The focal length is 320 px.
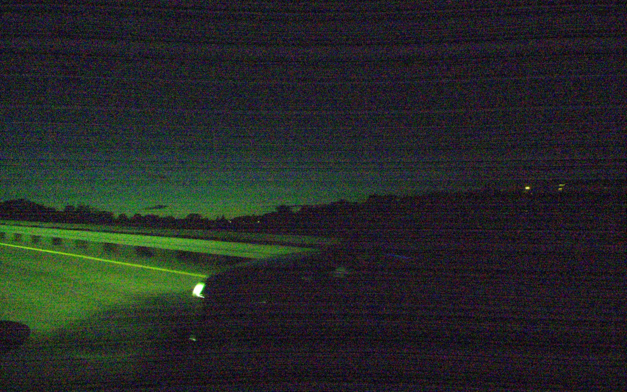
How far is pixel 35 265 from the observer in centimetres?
837

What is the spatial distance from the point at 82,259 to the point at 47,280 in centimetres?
296

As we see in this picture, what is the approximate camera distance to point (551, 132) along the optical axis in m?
1.90

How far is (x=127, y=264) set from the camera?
8324 mm

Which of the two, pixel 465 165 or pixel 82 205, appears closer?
pixel 465 165

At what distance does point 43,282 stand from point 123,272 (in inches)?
54.4

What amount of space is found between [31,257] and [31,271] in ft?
8.55

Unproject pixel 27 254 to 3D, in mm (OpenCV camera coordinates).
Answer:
(-8788, 1566, 9843)

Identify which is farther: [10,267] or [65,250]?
[65,250]

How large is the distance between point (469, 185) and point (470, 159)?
42cm

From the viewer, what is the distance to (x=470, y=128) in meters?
5.26

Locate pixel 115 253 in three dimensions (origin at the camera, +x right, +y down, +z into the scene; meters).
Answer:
(-6.26, 1.58, 10.12)

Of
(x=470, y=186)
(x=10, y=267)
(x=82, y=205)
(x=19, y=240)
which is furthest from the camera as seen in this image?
(x=82, y=205)

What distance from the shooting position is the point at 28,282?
20.8 ft

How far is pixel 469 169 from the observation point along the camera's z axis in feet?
17.3

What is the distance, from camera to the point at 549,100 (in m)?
1.77

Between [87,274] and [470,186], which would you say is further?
[87,274]

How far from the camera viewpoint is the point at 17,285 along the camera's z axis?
612cm

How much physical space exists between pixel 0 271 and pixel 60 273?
66.7 inches

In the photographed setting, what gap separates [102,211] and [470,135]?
269ft

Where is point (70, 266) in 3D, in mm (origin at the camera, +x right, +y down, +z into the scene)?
(-6080, 1545, 8002)

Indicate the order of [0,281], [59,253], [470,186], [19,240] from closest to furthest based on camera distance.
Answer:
[470,186] → [0,281] → [59,253] → [19,240]

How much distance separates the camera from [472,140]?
17.5ft
